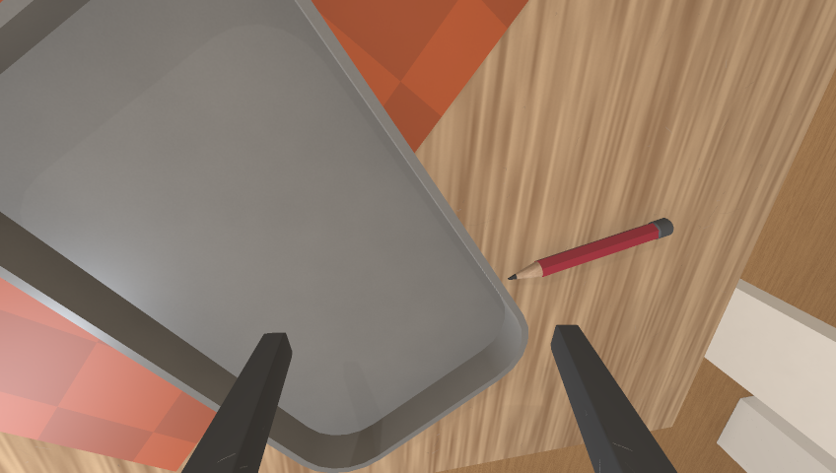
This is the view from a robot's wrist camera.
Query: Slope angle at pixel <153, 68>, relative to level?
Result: About 0°.
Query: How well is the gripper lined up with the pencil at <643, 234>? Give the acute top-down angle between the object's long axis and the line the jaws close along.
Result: About 12°.
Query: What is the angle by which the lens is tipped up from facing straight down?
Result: About 28°.
